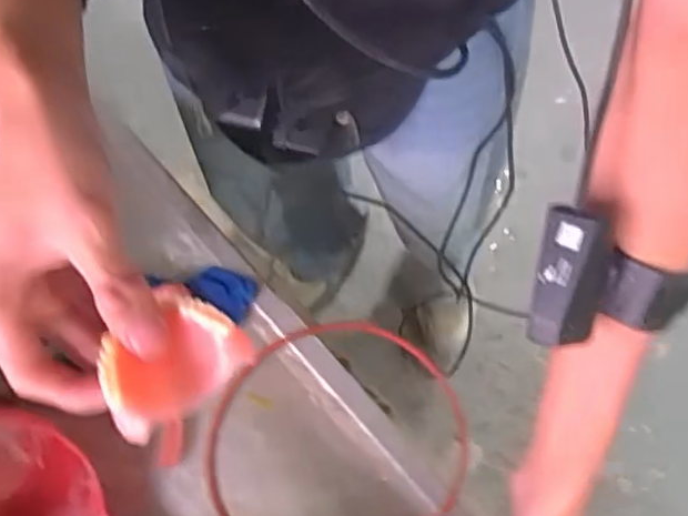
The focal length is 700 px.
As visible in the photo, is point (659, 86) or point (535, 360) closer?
point (659, 86)

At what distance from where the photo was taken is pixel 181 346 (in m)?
0.298

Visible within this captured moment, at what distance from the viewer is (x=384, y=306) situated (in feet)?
4.425

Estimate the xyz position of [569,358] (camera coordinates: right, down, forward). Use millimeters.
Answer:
(129, 58, 401)

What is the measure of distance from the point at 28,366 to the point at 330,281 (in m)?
1.034

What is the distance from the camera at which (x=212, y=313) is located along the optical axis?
292 millimetres

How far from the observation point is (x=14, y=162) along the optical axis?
0.301 metres

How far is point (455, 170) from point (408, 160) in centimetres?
4.7

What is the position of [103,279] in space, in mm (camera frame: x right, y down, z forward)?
(-99, 9, 287)

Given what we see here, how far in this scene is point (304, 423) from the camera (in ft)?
1.955

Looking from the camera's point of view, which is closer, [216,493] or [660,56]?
[660,56]

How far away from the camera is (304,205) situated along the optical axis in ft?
3.447

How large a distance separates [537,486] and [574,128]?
114.8 centimetres

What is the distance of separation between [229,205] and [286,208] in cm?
12.2

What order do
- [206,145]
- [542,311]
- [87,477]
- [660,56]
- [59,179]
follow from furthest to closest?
[206,145], [87,477], [542,311], [660,56], [59,179]

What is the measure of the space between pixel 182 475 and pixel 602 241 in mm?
400

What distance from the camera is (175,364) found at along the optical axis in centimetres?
29.6

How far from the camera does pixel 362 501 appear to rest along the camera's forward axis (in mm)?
587

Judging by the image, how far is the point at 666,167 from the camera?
1.124ft

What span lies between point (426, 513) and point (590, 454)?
0.215 m

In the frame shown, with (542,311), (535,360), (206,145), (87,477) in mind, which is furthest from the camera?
(535,360)

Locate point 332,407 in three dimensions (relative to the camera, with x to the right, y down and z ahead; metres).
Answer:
(-0.010, 0.127, 0.591)
